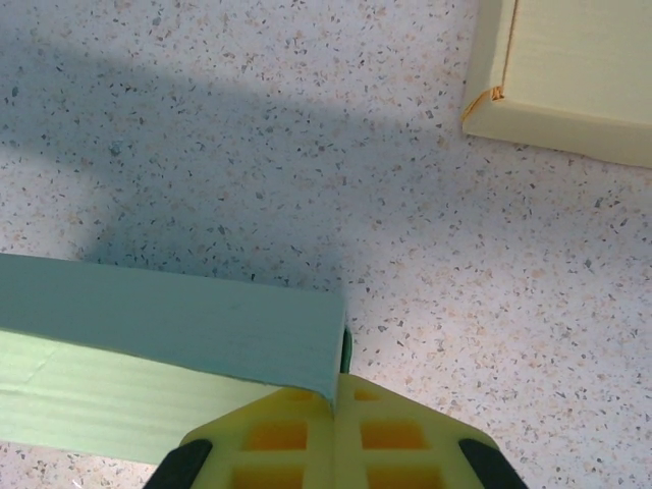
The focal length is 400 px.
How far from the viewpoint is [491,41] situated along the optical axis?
172mm

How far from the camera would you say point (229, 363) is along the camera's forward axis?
0.076 metres

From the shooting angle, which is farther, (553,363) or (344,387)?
(553,363)

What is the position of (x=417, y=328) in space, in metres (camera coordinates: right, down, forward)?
(0.046, 0.041, 0.205)

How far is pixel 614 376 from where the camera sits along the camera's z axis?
0.201m

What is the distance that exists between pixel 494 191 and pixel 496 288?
0.050 meters

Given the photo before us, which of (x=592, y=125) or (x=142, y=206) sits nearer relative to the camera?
(x=592, y=125)

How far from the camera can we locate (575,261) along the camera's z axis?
0.666 ft

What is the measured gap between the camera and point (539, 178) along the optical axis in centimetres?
20.5

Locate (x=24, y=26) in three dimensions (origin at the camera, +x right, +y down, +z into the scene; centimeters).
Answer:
(-16.4, -12.0, 21.4)

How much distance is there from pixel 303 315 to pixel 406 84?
6.21 inches

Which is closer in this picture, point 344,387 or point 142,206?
point 344,387

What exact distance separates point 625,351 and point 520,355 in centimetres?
5.3

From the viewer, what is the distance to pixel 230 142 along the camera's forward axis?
210 millimetres

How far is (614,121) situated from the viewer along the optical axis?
164mm

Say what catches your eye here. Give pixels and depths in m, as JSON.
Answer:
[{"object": "yellow box", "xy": [571, 71], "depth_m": 0.164}, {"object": "green box wall", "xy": [173, 326], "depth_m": 0.088}]

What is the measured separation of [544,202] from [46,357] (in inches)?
8.53

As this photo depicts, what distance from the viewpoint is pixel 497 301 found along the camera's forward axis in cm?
20.4
